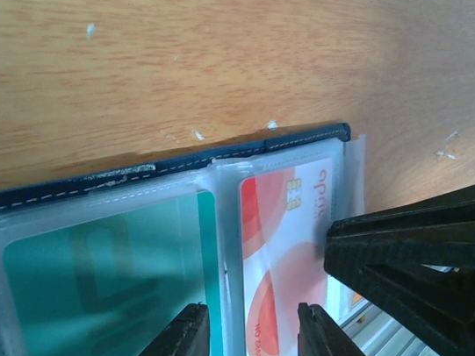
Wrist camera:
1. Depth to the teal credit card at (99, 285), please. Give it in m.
I'd say 0.087 metres.
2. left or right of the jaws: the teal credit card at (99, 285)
Looks like left.
